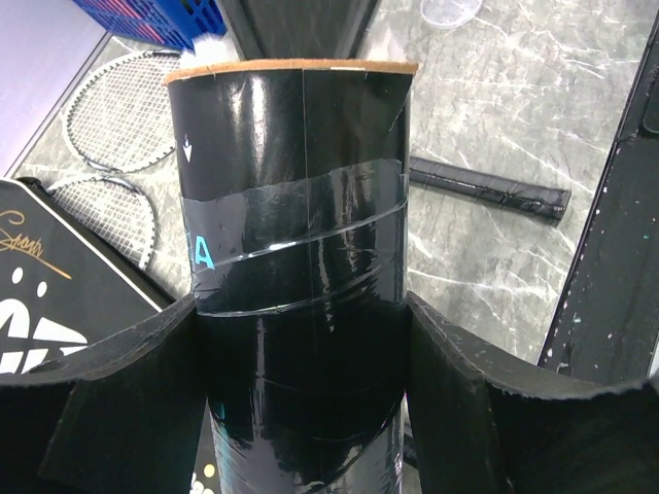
Query: Find the distance between the surface at (240, 273) and the camera. I need it in centimeters.
Result: roughly 9.7 cm
Query: Find the distance between the surface at (624, 62) and the camera. I need it in centimeters.
Result: roughly 36.1 cm
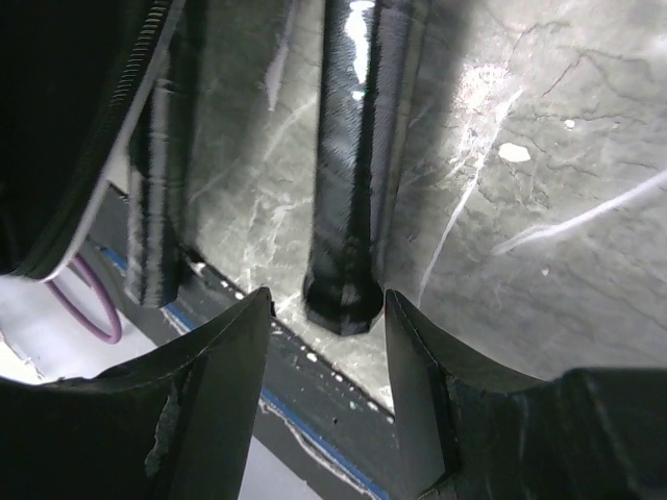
Query: Find the distance between the surface at (526, 68) and the camera. I need it in centimeters.
Result: roughly 10.4 cm
Query: Find the distance between the surface at (197, 353) and the camera. I need it in centimeters.
Result: roughly 8.7 cm
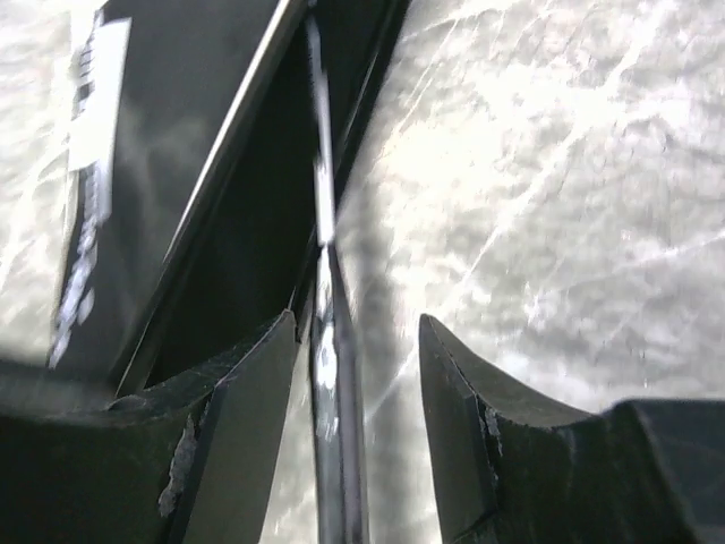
Query: Find the distance between the surface at (337, 149) and the camera. I need it in centimeters.
Result: roughly 24.7 cm
Query: Find the distance between the surface at (181, 163) and the camera. I need it in centimeters.
Result: roughly 17.5 cm
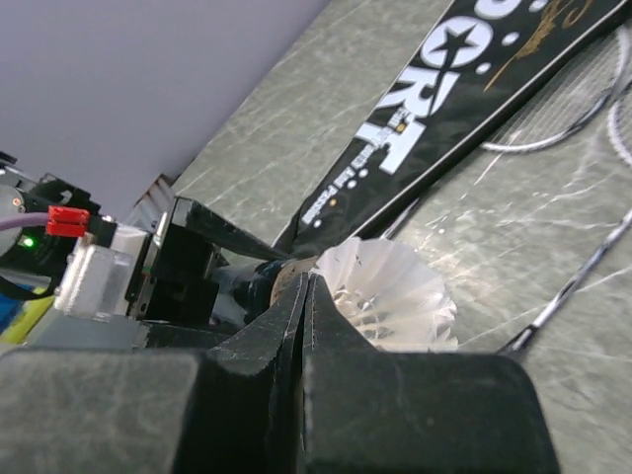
Query: Find the distance between the surface at (417, 91) and the camera. I need it in centimeters.
Result: roughly 58.8 cm
Query: Find the distance between the surface at (508, 172) and the camera. I need it in centimeters.
Result: roughly 50.6 cm
